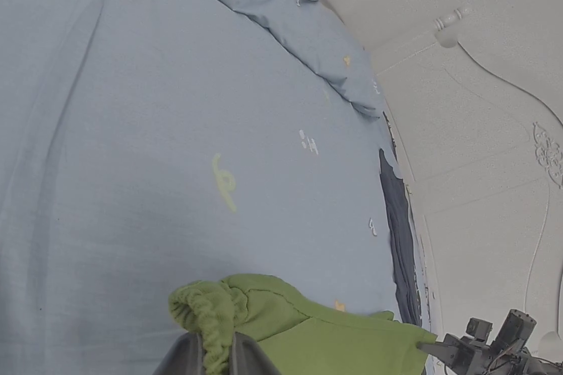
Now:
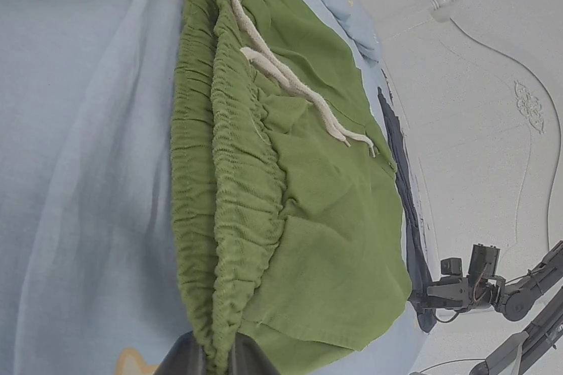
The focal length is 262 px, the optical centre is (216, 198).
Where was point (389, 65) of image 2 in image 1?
[391, 104]
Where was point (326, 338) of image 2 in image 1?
out of view
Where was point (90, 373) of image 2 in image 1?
out of view
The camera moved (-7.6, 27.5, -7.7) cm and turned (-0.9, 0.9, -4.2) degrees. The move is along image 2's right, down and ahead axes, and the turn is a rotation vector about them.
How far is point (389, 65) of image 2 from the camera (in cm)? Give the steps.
In image 1: (391, 104)
Lens distortion: too large to triangulate
Depth by eye ≈ 104.8 cm
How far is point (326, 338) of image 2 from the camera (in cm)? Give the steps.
In image 1: out of view, so can't triangulate
Depth by eye ≈ 12.5 cm
